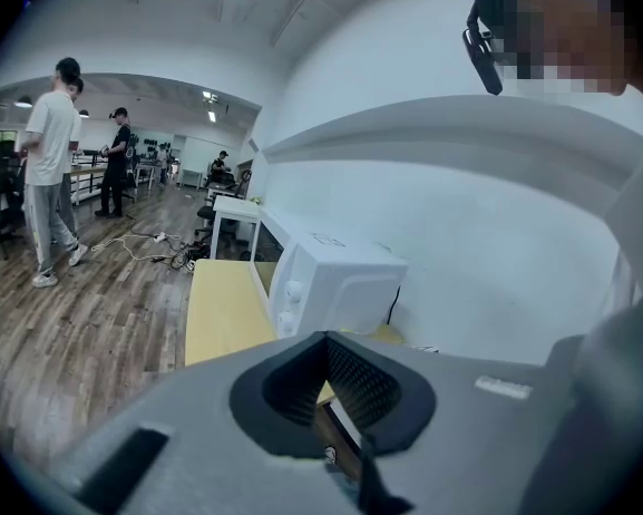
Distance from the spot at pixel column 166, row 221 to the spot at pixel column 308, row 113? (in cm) 306.4
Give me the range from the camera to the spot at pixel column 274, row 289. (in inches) 13.2
